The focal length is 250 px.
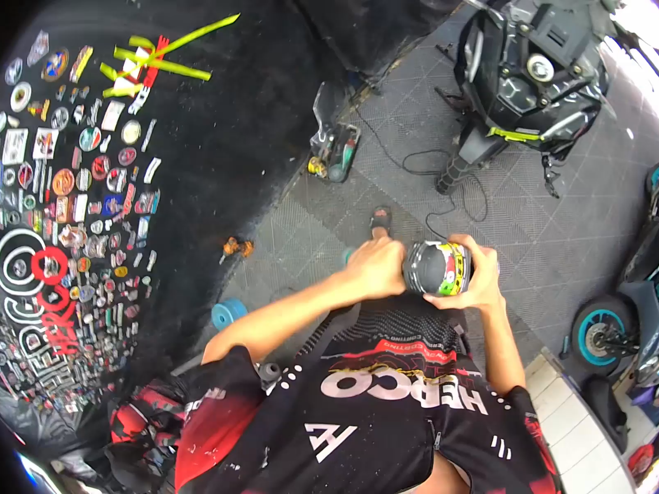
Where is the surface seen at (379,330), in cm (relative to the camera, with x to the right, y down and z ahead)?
(7.5, 12.8, 37.1)

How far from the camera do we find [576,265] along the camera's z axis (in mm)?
1056

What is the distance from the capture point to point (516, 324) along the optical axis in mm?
1232

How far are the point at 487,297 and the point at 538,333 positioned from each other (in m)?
1.451

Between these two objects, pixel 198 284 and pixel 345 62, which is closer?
pixel 345 62

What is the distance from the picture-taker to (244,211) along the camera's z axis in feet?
5.062

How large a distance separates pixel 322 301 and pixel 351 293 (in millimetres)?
42

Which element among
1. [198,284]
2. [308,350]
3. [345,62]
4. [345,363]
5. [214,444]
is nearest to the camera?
[214,444]

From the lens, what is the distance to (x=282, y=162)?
1.433 metres

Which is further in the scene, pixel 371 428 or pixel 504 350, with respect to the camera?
pixel 504 350

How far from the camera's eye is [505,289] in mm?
1240

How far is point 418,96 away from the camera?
1.335 metres

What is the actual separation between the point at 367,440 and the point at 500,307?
0.987 ft

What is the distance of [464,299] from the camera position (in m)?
0.333

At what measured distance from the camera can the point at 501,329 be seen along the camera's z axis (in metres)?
0.330

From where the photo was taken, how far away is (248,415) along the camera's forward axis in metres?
0.210

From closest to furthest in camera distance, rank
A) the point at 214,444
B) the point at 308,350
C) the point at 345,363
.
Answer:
the point at 214,444 < the point at 345,363 < the point at 308,350

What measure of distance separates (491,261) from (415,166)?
1.189 m

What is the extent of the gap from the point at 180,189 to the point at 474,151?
47.33 inches

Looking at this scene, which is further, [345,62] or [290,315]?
[345,62]

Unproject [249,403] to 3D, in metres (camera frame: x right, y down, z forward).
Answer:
(-0.091, 0.170, 0.229)

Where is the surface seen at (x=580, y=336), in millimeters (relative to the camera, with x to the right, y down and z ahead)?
(1675, 618, 980)

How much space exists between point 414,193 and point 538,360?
4.454 feet
